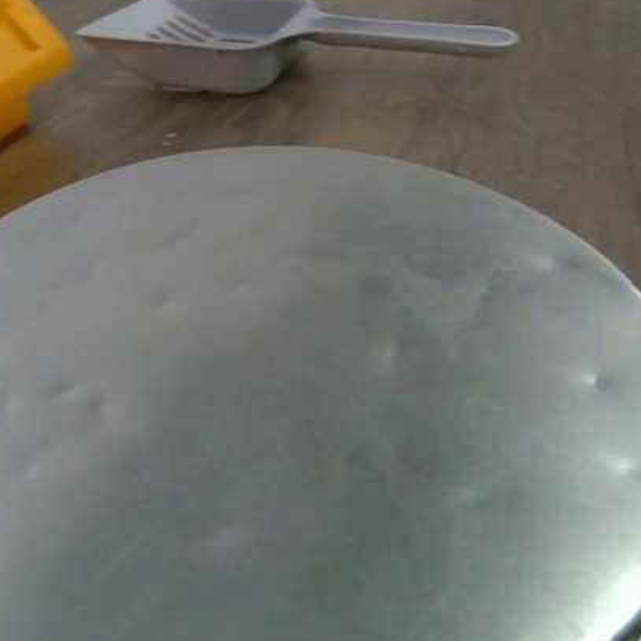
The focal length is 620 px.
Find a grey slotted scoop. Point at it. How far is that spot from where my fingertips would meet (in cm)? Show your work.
Where the fingertips would meet: at (274, 562), depth: about 9.5 cm
Grey slotted scoop: at (181, 57), depth: about 28.0 cm
Ahead = object depth - fingertip depth = 28.0 - 9.5 = 18.5 cm
Right of the fingertips: about -4.1 cm
Down from the fingertips: about -16.1 cm
Total distance = sqrt(ahead^2 + right^2 + down^2) = sqrt(18.5^2 + (-4.1)^2 + (-16.1)^2) = 24.9 cm
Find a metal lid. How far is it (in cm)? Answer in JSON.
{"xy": [249, 429], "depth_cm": 5.6}
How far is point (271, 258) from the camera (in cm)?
7.4
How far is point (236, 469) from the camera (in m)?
0.053
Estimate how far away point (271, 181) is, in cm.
8.6
